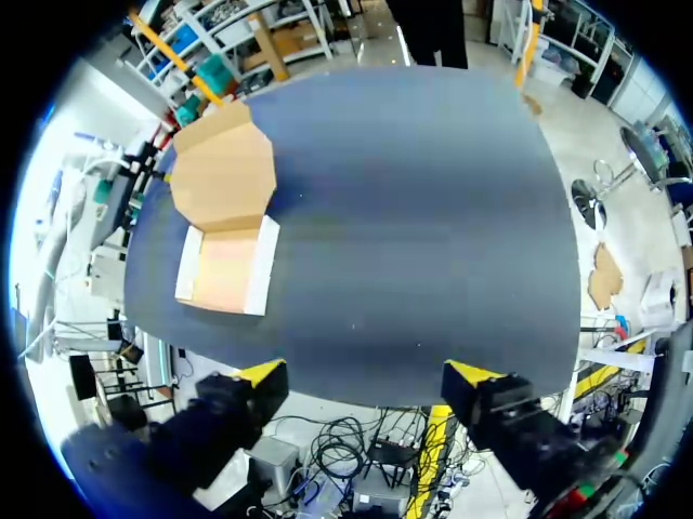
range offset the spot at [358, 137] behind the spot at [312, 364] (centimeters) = 5.2
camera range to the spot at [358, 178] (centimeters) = 32.5
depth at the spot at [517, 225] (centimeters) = 26.7
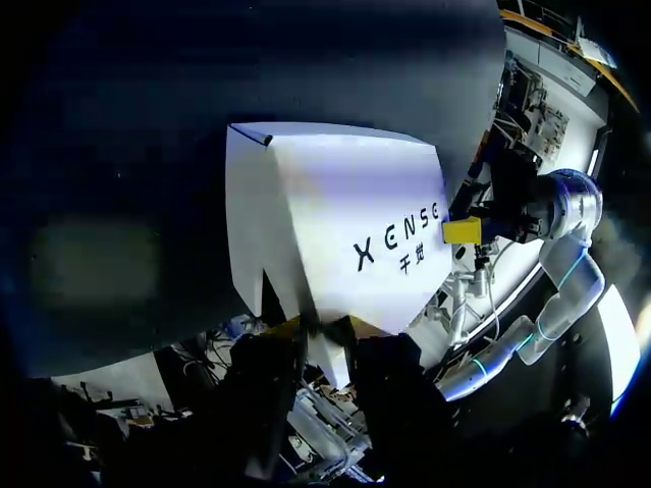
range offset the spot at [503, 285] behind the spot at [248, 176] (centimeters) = 337.7
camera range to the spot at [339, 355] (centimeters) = 10.5
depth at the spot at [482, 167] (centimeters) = 323.9
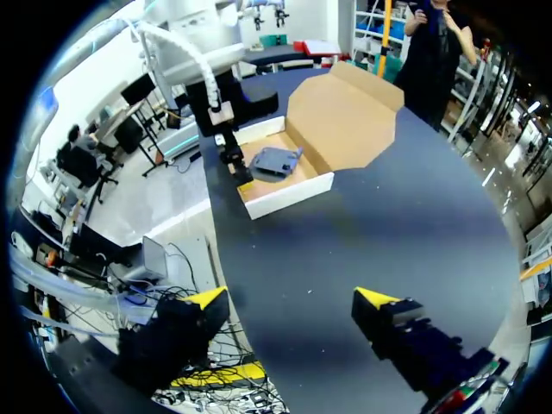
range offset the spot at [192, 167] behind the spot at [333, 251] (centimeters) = 120.6
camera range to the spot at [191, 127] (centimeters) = 131.3
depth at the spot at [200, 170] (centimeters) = 142.6
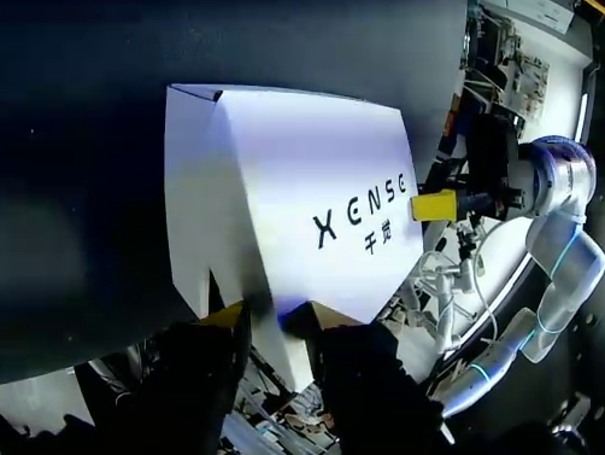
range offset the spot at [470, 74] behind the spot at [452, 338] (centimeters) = 170.4
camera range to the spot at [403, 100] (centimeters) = 30.4
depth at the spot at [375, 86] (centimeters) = 23.7
